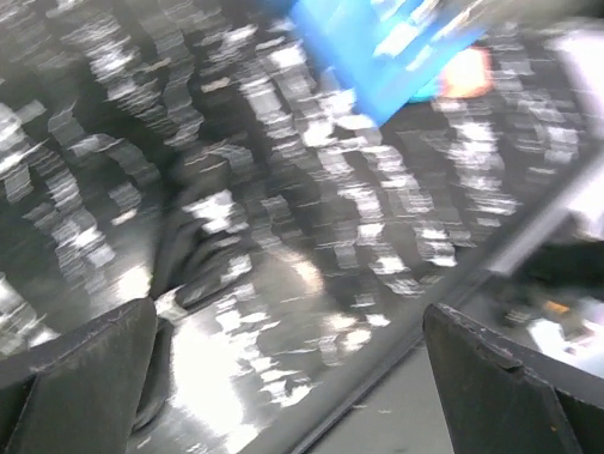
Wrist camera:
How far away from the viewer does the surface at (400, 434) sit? 41.3 cm
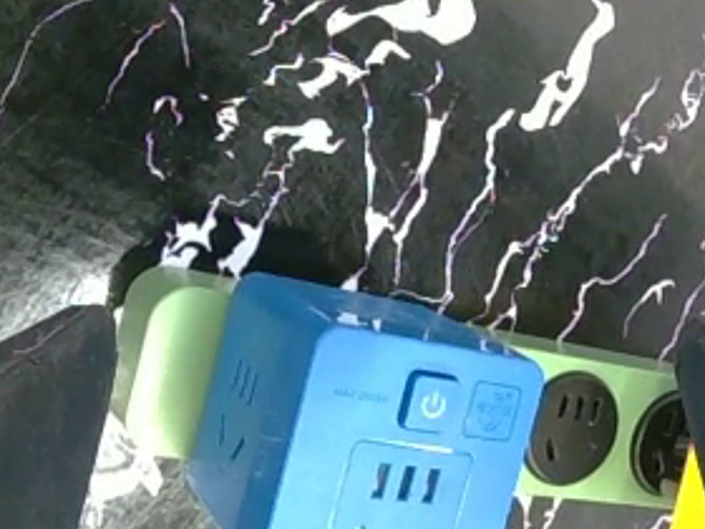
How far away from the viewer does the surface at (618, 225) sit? 34.0 cm
